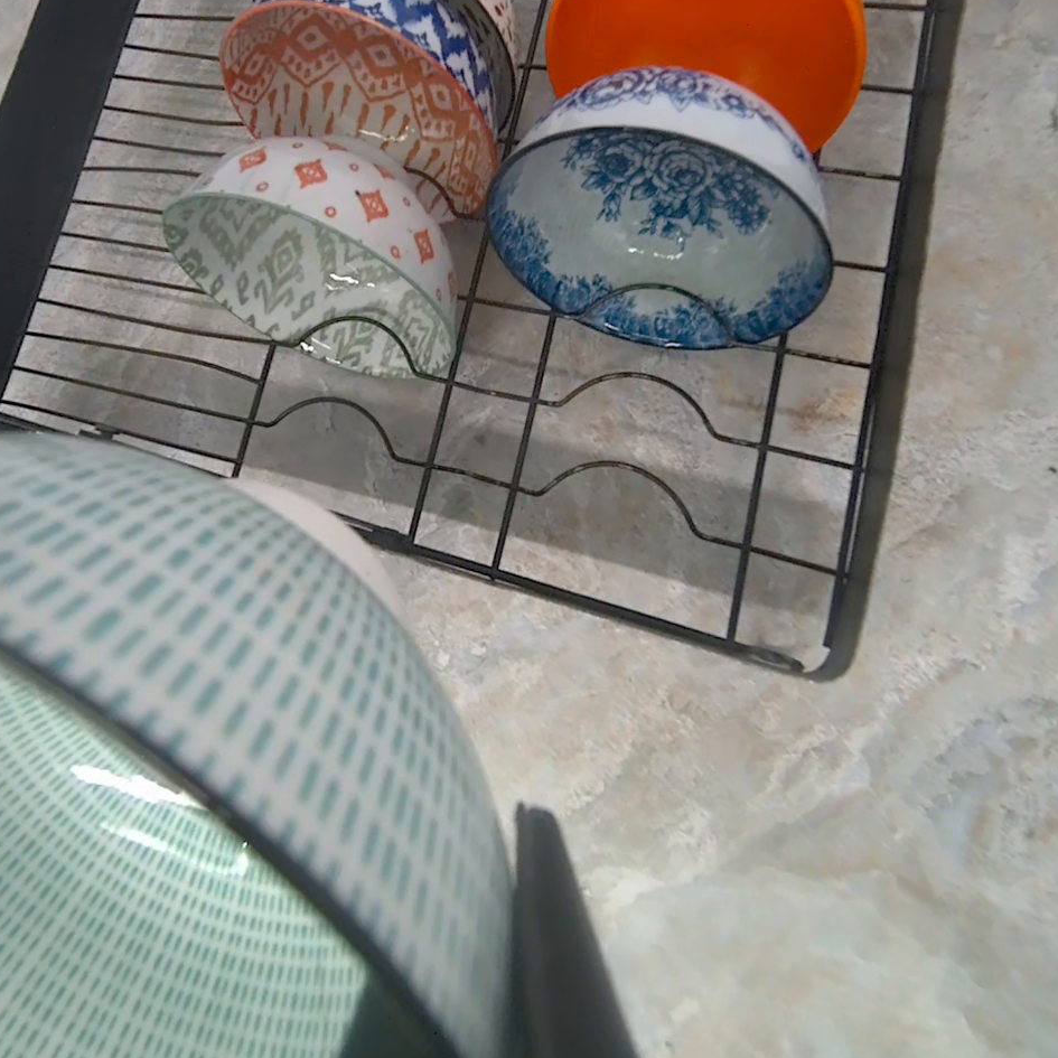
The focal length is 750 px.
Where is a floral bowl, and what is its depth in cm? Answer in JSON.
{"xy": [357, 309], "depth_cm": 36.8}
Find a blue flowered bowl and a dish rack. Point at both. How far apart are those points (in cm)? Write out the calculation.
Blue flowered bowl: at (656, 203), depth ≈ 31.0 cm
Dish rack: at (656, 487), depth ≈ 31.3 cm
Difference across the image ≈ 10.9 cm
Depth difference = 31.3 - 31.0 = 0.3 cm
Distance = √(difference across the image² + depth difference²) = √(10.9² + 0.3²) = 10.9 cm
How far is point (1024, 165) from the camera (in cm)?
30.2
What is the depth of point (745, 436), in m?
0.307
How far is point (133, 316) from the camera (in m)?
0.402
